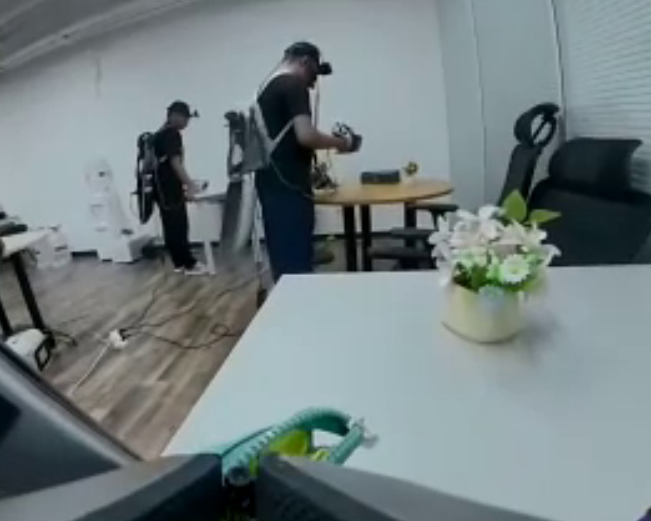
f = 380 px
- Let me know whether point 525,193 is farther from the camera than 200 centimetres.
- No
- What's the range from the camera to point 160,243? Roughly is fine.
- 425 centimetres
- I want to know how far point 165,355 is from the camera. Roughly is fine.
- 210 centimetres
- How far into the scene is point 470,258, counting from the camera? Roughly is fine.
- 53 centimetres
